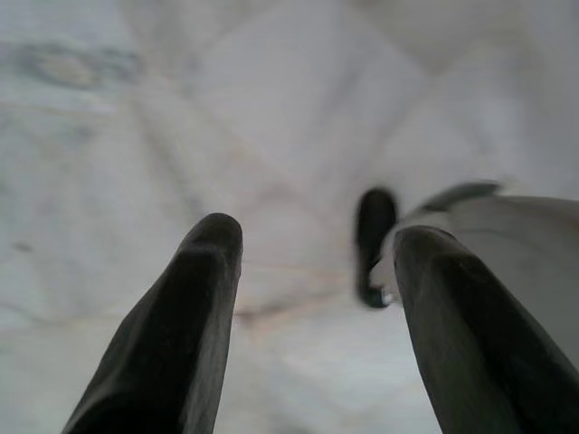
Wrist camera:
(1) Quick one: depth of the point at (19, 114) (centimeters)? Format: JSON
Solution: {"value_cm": 76.7}
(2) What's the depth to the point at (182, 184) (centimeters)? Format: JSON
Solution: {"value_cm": 64.7}
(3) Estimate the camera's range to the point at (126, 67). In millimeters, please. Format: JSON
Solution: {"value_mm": 651}
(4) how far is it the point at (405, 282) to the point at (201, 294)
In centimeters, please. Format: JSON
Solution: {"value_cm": 5.6}
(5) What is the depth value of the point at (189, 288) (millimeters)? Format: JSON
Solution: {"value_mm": 65}
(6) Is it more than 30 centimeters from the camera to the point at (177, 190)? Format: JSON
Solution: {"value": true}
